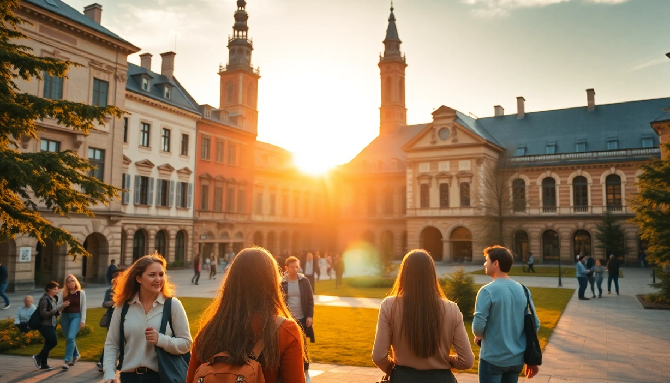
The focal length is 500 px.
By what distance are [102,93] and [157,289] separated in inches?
1059

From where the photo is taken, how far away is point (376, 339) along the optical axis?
3888mm

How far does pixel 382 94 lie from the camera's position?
6416 centimetres

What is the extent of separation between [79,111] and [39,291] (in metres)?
18.1

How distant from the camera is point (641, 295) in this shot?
69.0 feet

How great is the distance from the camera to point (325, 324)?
48.4ft

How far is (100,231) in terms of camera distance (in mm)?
28113

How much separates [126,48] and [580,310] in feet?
87.7

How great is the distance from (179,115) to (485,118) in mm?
33933

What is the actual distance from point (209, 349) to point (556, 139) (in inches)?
2073

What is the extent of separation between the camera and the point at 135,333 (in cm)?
451

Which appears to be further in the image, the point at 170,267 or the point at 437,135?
the point at 437,135

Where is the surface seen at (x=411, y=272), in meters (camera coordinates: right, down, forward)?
(0.59, 0.62, 3.85)

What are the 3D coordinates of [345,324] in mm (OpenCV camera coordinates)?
(314, 3903, 14718)

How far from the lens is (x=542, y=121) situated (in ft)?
172

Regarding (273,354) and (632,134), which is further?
(632,134)

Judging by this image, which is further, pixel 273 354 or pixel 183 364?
pixel 183 364

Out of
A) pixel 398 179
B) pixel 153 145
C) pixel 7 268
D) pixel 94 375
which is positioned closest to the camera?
pixel 94 375

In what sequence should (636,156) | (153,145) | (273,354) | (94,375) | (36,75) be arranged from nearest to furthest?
(273,354) < (94,375) < (36,75) < (153,145) < (636,156)

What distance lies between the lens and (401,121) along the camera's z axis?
63.9 meters

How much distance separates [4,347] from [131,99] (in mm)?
26100

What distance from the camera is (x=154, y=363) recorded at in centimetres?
447

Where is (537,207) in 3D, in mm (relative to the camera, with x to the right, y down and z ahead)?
(19443, 1543, 47936)
